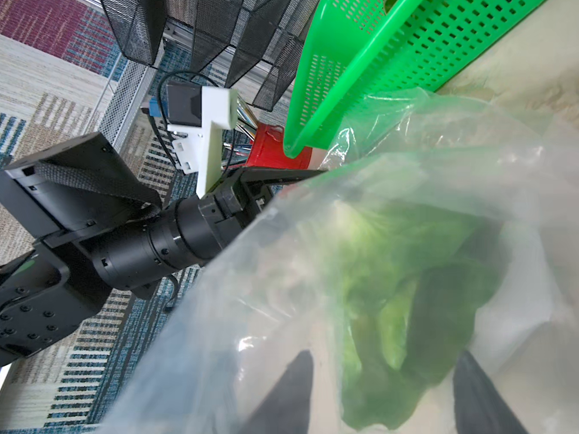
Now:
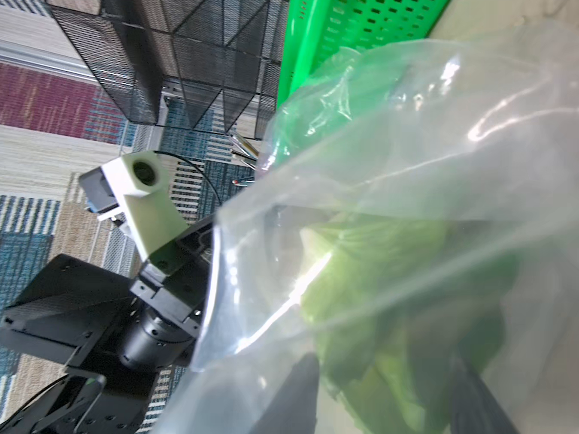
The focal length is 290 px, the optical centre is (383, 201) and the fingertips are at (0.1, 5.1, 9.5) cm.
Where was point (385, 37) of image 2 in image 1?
[427, 64]
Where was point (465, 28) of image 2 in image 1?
[503, 74]
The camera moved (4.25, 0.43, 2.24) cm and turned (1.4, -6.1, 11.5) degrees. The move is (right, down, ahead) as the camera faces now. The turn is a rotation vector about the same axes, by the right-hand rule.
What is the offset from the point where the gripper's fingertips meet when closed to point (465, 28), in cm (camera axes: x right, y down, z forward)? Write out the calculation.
Match in image 1: (503, 74)
Lens distortion: small
With the camera's turn undone = (503, 74) rotated by (-1.4, 6.1, -11.5) degrees = (510, 52)
Parallax in x = 510 - 465 = 45 px
Pixels from centre = 510 - 383 = 127 px
Depth = (focal length · move right - pixels from centre · move ahead) / parallax = (290 · 4.25 - 127 · 2.24) / 45 = (1232.5 - 284.48) / 45 = 948.02 / 45 = 21.1 cm
Right of the camera ≈ 5.9 cm
Down from the camera ≈ -11.8 cm
Offset = (right, down, depth) - fingertips = (5.9, -11.8, 21.1) - (0.1, 5.1, 9.5) = (5.8, -16.9, 11.6) cm
Would the fingertips close on that exact spot? no
